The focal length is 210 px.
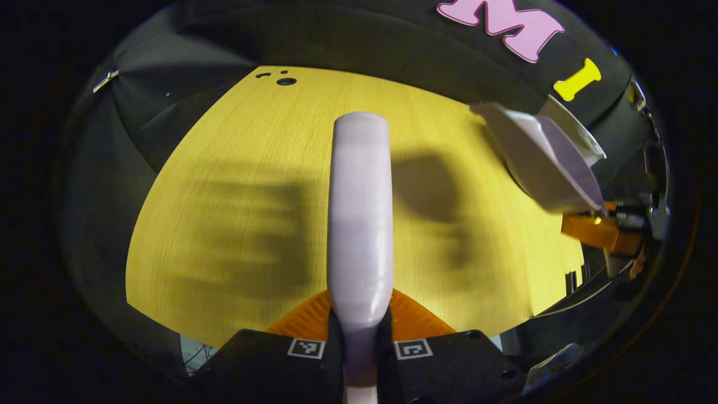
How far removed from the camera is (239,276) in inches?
7.88

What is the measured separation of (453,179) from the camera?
1.128 feet

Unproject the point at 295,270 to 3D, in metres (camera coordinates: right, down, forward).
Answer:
(-0.074, 0.091, 0.220)

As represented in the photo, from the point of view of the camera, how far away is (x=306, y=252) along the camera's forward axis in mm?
233

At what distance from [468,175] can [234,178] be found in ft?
1.335

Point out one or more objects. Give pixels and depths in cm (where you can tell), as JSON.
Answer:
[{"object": "small broom", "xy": [360, 218], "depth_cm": 11.2}, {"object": "wooden desktop", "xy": [236, 218], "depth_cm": 23.4}, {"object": "white bin", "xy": [580, 131]}, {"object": "dustpan", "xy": [545, 160]}]

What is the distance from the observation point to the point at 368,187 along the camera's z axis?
117mm

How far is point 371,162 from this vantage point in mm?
122

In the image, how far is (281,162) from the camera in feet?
0.944

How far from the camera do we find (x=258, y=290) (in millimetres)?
198

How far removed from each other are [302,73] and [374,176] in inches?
20.55

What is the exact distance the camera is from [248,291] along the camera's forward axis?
0.194 meters

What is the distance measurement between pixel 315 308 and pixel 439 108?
560 millimetres

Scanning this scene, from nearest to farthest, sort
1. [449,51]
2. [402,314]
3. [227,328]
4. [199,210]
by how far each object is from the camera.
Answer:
[402,314] → [227,328] → [199,210] → [449,51]

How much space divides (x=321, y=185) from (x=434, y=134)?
0.278 meters

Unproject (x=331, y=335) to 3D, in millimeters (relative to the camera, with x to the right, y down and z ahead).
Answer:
(-13, 75, 82)

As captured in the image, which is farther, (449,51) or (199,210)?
(449,51)

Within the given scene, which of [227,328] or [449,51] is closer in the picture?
[227,328]
